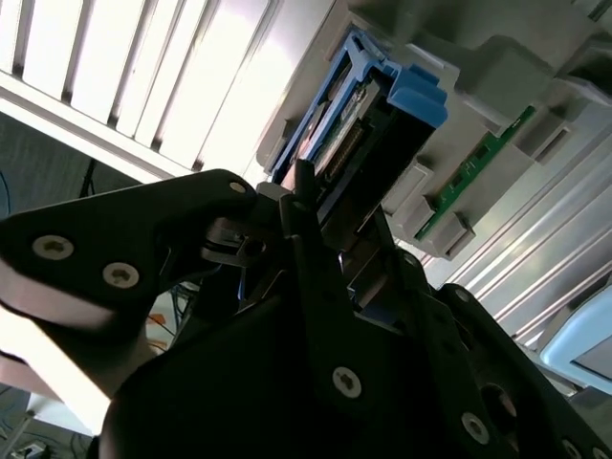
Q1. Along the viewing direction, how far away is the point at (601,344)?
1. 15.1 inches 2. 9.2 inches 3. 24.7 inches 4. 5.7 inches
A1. 1.

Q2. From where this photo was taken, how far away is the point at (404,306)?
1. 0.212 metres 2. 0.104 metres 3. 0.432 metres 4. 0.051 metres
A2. 2.

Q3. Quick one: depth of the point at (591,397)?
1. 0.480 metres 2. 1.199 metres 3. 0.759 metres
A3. 1.

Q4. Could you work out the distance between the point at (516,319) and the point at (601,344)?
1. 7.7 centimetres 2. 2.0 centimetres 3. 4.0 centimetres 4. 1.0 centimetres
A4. 1.

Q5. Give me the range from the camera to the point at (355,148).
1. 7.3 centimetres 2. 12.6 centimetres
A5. 2.

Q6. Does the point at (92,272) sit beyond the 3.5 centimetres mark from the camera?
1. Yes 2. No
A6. 1.

